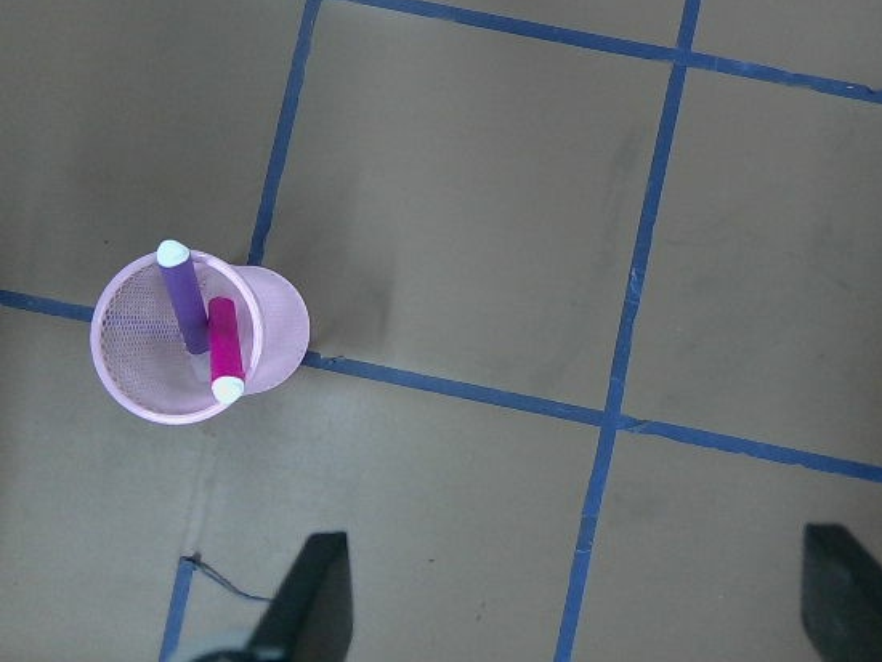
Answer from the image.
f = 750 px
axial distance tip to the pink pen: 0.246m
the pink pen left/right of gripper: left
